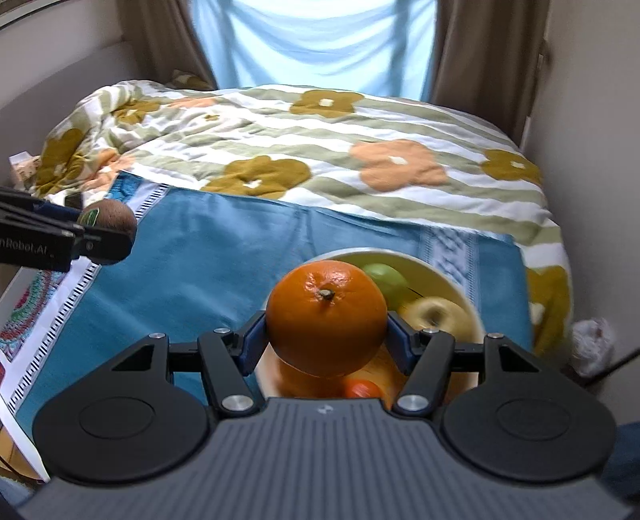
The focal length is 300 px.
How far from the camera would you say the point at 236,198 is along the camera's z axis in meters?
0.420

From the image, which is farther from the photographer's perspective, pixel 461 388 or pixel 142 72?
pixel 142 72

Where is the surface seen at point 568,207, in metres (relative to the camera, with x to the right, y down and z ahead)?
(0.857, -0.141, 0.776)

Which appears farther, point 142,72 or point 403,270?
point 142,72

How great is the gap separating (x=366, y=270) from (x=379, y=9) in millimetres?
1466

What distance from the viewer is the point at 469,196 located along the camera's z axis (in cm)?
73.1

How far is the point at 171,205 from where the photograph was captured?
0.413 meters

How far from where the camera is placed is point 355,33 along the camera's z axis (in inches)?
48.02

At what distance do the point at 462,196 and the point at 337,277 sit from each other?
72.3 cm

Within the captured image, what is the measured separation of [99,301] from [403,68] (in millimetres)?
1580

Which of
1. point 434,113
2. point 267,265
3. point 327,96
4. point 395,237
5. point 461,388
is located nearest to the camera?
point 461,388

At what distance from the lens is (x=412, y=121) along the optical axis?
99.7 cm

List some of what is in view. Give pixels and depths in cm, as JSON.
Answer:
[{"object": "bed", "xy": [532, 223], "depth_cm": 62.2}]

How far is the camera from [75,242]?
0.112m

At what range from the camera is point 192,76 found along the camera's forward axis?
1.444m

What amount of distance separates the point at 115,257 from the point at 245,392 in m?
0.148

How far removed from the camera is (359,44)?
1.262m

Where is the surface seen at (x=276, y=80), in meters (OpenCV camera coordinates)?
(-0.267, -0.939, 1.476)
